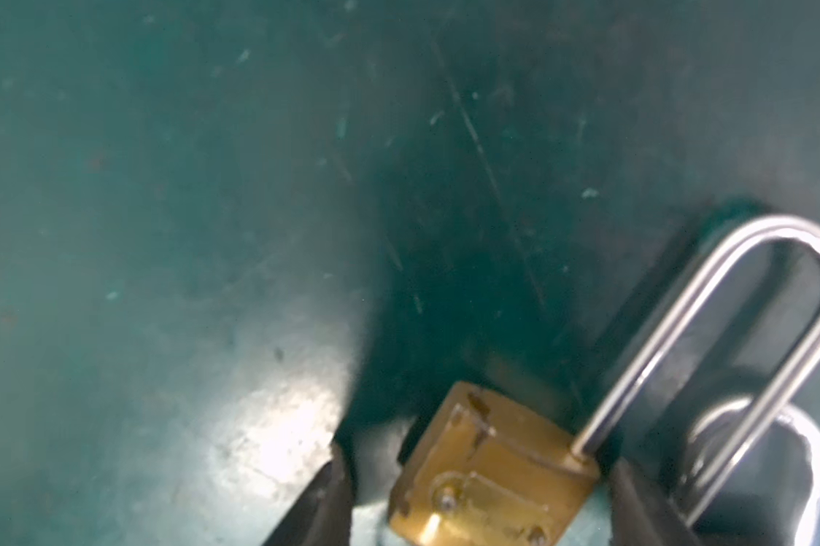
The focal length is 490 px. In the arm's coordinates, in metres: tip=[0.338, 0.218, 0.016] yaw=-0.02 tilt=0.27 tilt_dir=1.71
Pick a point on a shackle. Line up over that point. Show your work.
Shackle: pixel (772, 227)
Spot straight below the gripper: (475, 488)
Offset right in the image ≈ 0.051 m
Offset up in the image ≈ 0.048 m
Image right, in the arm's axes = (cos(yaw), sin(yaw)) = (cos(-0.02), sin(-0.02)) = (1.000, -0.020)
Image up, in the arm's axes = (-sin(yaw), cos(yaw)) = (0.020, 1.000)
Move = offset right × image right + offset up × image up = 0.051 × (1.000, -0.020) + 0.048 × (0.020, 1.000) = (0.052, 0.047) m
Target = tip + move = (0.338, 0.218) + (0.052, 0.047) = (0.390, 0.265) m
Distance to move = √(0.052² + 0.047²) = 0.070 m
Lined up before the move (within 0.02 m)? 0.070 ≥ 0.02, so no
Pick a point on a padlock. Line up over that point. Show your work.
Padlock: pixel (500, 476)
Spot straight below the gripper: (475, 488)
Offset right in the image ≈ 0.005 m
Offset up in the image ≈ 0.008 m
Image right, in the arm's axes = (cos(yaw), sin(yaw)) = (cos(-0.02), sin(-0.02)) = (1.000, -0.020)
Image up, in the arm's axes = (-sin(yaw), cos(yaw)) = (0.020, 1.000)
Move = offset right × image right + offset up × image up = 0.005 × (1.000, -0.020) + 0.008 × (0.020, 1.000) = (0.005, 0.008) m
Target = tip + move = (0.338, 0.218) + (0.005, 0.008) = (0.343, 0.226) m
Distance to move = √(0.005² + 0.008²) = 0.009 m
Lined up before the move (within 0.02 m)? 0.009 < 0.02, so yes
